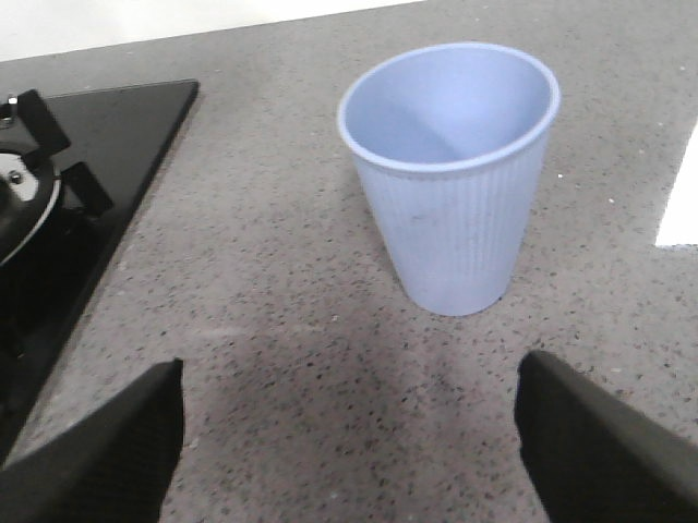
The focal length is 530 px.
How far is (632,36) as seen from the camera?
396mm

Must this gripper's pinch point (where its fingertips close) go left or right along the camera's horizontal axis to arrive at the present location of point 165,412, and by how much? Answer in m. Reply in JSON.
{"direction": "left", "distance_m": 0.037}

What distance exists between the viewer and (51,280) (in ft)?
1.070

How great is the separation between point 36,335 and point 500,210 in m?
0.258

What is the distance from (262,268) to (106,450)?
22.8 centimetres

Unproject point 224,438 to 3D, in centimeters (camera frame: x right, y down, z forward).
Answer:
(-5.8, 8.5, 24.2)

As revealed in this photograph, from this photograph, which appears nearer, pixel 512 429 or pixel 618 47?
pixel 512 429

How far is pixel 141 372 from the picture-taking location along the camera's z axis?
0.904 feet

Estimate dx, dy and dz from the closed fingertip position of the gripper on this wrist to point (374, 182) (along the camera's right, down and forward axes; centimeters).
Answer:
(0.7, -5.7, 8.1)

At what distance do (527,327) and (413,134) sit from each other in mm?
104

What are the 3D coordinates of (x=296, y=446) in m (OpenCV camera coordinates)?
(-0.025, 0.085, 0.233)

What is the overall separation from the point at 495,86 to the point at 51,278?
0.910 feet

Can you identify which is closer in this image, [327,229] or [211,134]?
[327,229]

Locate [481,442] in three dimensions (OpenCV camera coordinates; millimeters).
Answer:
(52, 79, 219)

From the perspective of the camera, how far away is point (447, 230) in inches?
8.00

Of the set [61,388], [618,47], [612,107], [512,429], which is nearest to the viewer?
[512,429]

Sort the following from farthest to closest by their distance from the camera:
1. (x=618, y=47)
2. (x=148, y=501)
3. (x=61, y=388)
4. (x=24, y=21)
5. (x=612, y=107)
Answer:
1. (x=24, y=21)
2. (x=618, y=47)
3. (x=612, y=107)
4. (x=61, y=388)
5. (x=148, y=501)

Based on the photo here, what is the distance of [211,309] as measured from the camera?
0.969 ft

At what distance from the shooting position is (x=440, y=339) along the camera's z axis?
0.255 meters

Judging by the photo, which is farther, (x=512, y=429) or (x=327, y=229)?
(x=327, y=229)

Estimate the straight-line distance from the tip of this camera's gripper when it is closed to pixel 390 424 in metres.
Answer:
0.123

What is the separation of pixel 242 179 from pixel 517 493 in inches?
10.17

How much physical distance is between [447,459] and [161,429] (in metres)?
0.147

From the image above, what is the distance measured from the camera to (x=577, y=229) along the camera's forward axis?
0.285 m

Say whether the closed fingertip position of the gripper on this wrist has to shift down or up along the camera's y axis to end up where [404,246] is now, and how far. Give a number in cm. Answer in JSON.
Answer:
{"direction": "up", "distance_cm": 3.3}

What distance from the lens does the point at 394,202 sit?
0.200m

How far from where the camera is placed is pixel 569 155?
32.4 cm
